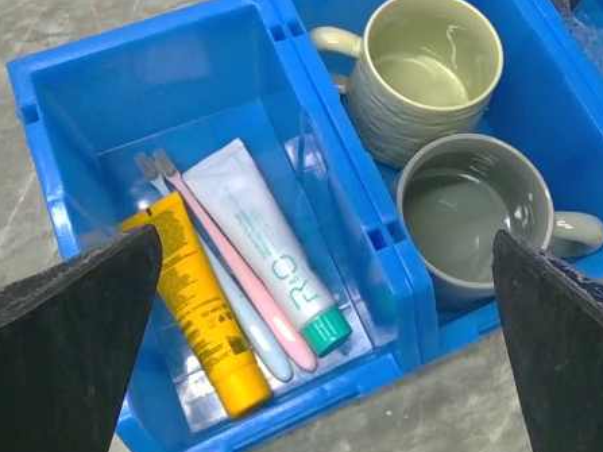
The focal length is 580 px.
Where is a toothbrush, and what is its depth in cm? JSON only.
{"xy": [157, 166], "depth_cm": 41.2}
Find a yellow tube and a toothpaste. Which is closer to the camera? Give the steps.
Yellow tube: pixel (196, 304), depth ≈ 35.7 cm
Toothpaste: pixel (224, 180), depth ≈ 39.3 cm
Depths: 35.7 < 39.3
Closer to the camera: yellow tube
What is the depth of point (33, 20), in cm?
45.8
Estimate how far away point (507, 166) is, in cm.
35.6
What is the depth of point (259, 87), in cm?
42.2
